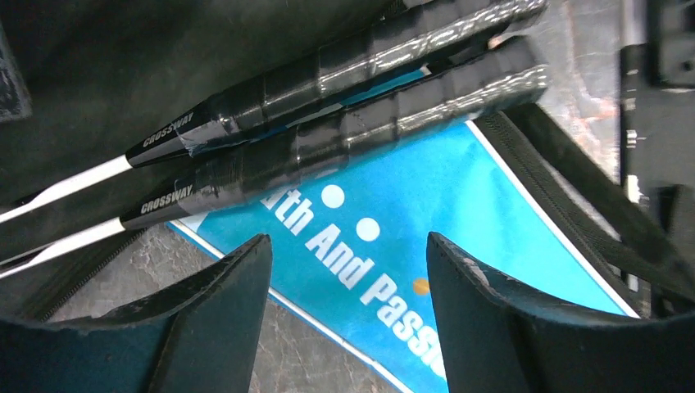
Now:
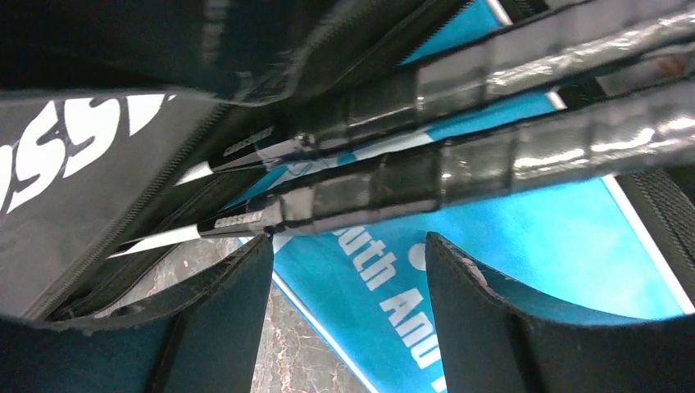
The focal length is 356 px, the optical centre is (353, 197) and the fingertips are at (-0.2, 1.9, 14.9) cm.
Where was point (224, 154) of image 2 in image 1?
[144, 144]
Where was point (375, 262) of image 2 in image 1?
[295, 210]
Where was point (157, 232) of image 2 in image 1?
[68, 235]
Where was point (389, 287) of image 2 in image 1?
[310, 229]
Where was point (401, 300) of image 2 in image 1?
[322, 237]
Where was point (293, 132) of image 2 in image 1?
[213, 114]
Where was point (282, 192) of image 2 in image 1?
[211, 166]
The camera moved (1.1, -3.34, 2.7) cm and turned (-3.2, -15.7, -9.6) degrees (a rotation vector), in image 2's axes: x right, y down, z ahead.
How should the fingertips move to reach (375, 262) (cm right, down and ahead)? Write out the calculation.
In image 1: (295, 210)
Lens distortion: small
Corrected for the turn = (295, 210) rotated by (3.2, 15.7, 9.6) degrees = (393, 188)
Parallax in y = 188 − 262 = -74 px
Pixels from centre = 188 − 197 = -9 px
Depth = (focal length × move down − pixels from centre × move ahead) ÷ parallax = (356 × (-3.34) − (-9) × 2.7) ÷ (-74) = (-1189.04 − (-24.3)) ÷ (-74) = -1164.74 ÷ (-74) = 15.7 cm
Right of the camera = (x − centre x) × depth ÷ focal length = (375 − 353) × 15.7 ÷ 356 = 1.0 cm
Down from the camera = (y − centre y) × depth ÷ focal length = (262 − 197) × 15.7 ÷ 356 = 2.9 cm
From the fingertips = (right, down, depth) − fingertips = (1.0, 2.9, 15.7) − (-0.2, 1.9, 14.9) = (1.2, 1.0, 0.8) cm
Between the fingers? maybe
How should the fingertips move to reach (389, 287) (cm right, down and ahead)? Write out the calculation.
In image 1: (310, 229)
Lens distortion: small
Corrected for the turn = (310, 229) rotated by (3.2, 15.7, 9.6) degrees = (405, 210)
Parallax in y = 210 − 287 = -77 px
Pixels from centre = 210 − 197 = 13 px
Depth = (focal length × move down − pixels from centre × move ahead) ÷ parallax = (356 × (-3.34) − 13 × 2.7) ÷ (-77) = (-1189.04 − 35.1) ÷ (-77) = -1224.14 ÷ (-77) = 15.9 cm
Right of the camera = (x − centre x) × depth ÷ focal length = (389 − 353) × 15.9 ÷ 356 = 1.6 cm
Down from the camera = (y − centre y) × depth ÷ focal length = (287 − 197) × 15.9 ÷ 356 = 4.0 cm
From the fingertips = (right, down, depth) − fingertips = (1.6, 4.0, 15.9) − (-0.2, 1.9, 14.9) = (1.8, 2.1, 1.0) cm
Between the fingers? no
